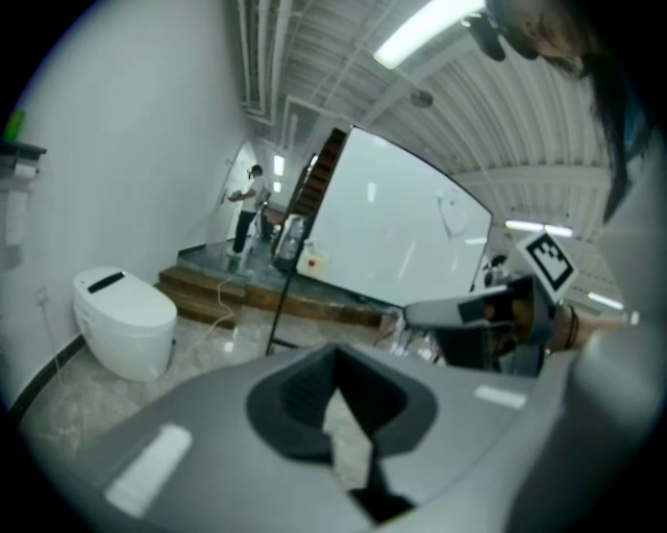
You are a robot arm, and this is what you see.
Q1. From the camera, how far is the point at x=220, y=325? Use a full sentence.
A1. Relative to the camera, the point at x=220, y=325 sits at a depth of 1.22 m.

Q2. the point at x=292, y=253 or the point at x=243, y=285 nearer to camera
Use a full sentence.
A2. Of the two, the point at x=292, y=253 and the point at x=243, y=285, the one nearest the camera is the point at x=243, y=285.

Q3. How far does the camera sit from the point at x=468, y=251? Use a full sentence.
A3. The z-distance from the camera to the point at x=468, y=251 is 0.89 m.

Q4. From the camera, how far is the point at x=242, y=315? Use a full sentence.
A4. In camera coordinates, the point at x=242, y=315 has a depth of 1.55 m.

